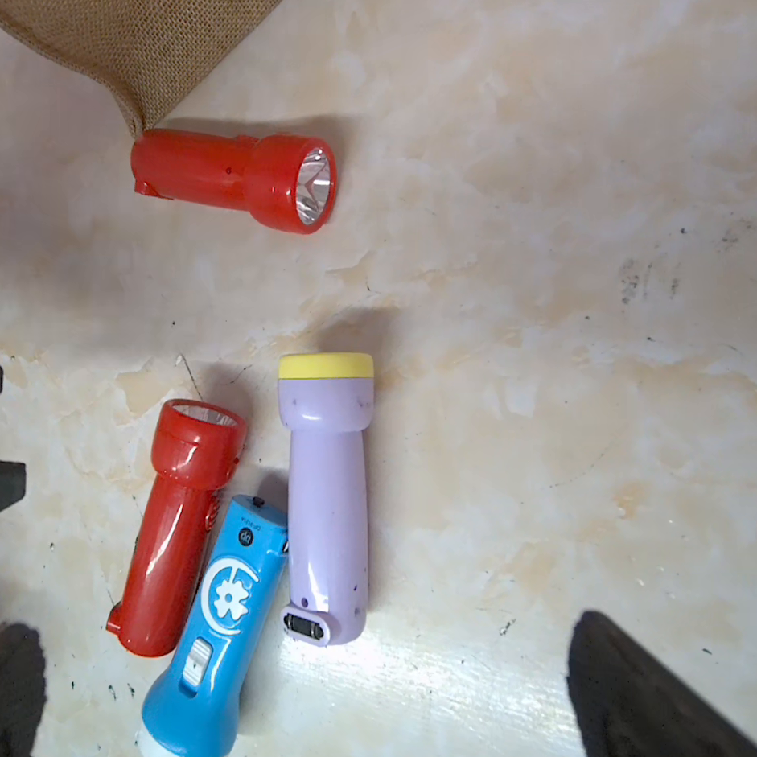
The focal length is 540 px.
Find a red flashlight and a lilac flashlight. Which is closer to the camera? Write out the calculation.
Red flashlight: at (273, 175), depth ≈ 26.6 cm
Lilac flashlight: at (322, 384), depth ≈ 24.1 cm
Depths: 24.1 < 26.6
Closer to the camera: lilac flashlight
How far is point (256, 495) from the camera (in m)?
0.297
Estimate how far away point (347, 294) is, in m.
0.289
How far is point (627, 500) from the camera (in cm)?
22.7
